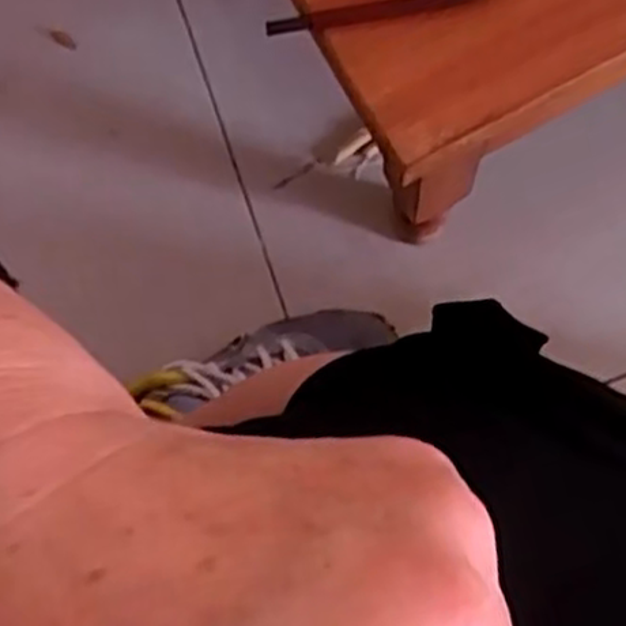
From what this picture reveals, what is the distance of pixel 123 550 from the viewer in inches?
4.73

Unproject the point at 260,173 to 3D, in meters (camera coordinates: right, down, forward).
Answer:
(-0.040, -0.109, 0.722)

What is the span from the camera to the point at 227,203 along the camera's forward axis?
2.389 feet

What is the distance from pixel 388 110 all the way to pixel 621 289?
0.971ft

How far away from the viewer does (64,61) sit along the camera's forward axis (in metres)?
0.75

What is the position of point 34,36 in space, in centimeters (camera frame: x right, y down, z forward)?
(-22.2, -22.4, 75.6)

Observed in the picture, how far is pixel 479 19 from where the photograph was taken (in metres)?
0.47

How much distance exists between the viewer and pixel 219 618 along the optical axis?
112mm

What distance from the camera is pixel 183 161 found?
0.73 metres

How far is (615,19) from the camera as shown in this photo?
0.47 metres

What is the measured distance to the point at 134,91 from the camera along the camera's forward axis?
2.421 ft

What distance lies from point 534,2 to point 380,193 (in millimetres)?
254

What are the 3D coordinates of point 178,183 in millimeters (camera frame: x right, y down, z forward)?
(-104, -103, 736)

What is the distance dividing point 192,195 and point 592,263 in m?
0.31

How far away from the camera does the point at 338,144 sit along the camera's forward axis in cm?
71.6

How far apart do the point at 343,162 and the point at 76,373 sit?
0.58 metres
